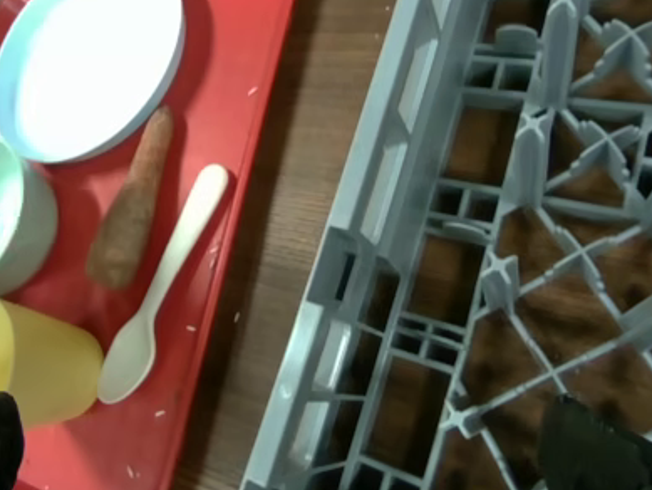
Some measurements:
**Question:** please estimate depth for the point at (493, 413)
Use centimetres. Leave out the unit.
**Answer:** 26.6

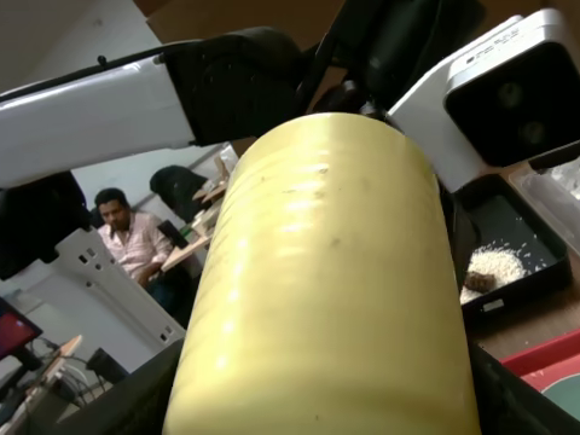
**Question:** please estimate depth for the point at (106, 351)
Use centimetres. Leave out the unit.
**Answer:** 37.3

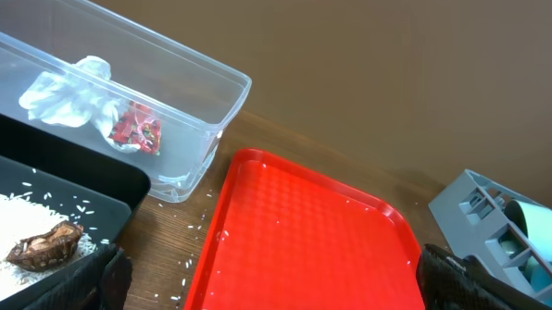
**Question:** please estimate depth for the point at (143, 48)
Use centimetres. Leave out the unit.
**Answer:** 43.1

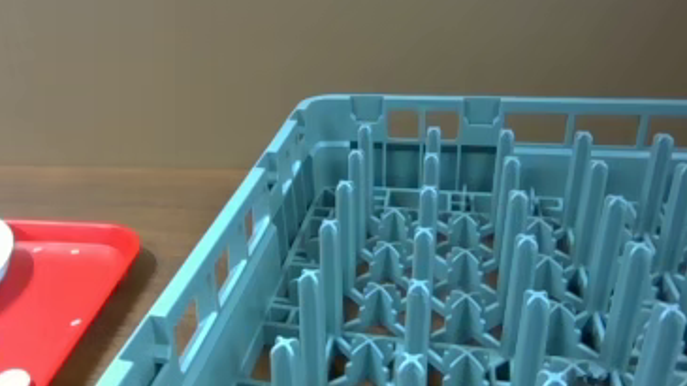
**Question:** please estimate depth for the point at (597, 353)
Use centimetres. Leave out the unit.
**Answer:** 37.2

